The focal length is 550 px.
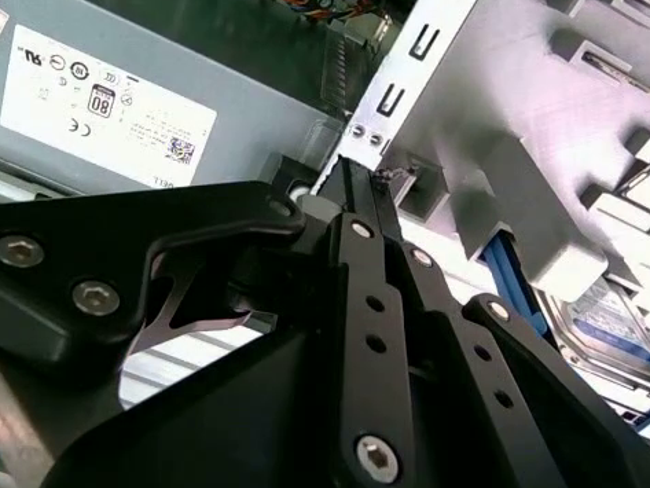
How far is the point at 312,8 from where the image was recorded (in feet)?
1.02

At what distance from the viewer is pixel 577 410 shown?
9.8 cm

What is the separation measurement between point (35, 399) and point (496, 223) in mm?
332

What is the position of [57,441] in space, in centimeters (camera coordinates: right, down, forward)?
(-3.2, 2.4, 6.5)

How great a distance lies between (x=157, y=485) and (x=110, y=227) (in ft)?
0.14

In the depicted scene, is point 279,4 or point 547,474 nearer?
point 547,474

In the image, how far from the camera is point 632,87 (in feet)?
1.14

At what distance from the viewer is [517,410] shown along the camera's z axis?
0.08m

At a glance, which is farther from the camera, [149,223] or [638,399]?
[638,399]

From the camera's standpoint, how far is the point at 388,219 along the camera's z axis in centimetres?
13.9

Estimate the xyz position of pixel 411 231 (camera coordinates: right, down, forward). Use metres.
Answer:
(0.066, -0.010, 0.417)

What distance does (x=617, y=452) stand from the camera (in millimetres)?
89

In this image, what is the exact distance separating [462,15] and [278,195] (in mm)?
96

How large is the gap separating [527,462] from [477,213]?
329 mm

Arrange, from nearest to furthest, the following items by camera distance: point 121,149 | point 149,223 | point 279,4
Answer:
point 149,223 → point 121,149 → point 279,4

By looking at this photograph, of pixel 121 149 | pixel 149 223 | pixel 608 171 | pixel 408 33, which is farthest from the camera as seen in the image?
pixel 608 171

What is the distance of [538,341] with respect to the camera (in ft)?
0.38

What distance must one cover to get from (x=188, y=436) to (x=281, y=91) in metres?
0.16

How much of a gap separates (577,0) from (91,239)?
29.3 cm

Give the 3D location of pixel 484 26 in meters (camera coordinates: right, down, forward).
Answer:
(0.098, -0.133, 0.329)

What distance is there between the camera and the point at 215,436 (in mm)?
66

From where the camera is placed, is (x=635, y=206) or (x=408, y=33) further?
(x=635, y=206)

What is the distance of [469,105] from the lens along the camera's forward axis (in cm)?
35.6
